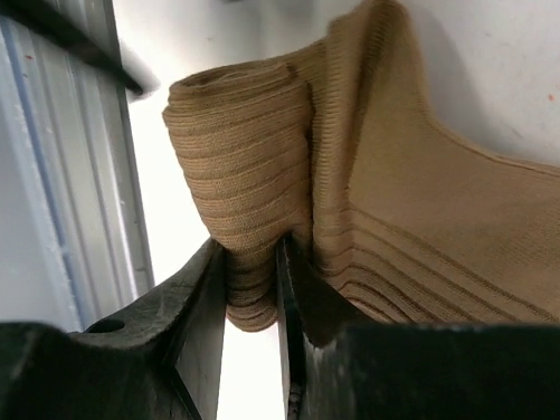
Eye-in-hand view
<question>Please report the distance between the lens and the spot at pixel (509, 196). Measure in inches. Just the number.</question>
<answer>4.1</answer>
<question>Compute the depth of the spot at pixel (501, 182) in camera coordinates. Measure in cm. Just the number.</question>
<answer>10.3</answer>
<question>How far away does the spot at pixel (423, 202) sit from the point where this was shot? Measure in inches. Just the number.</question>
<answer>4.5</answer>
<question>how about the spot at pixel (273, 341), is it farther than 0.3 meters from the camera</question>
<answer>Nope.</answer>
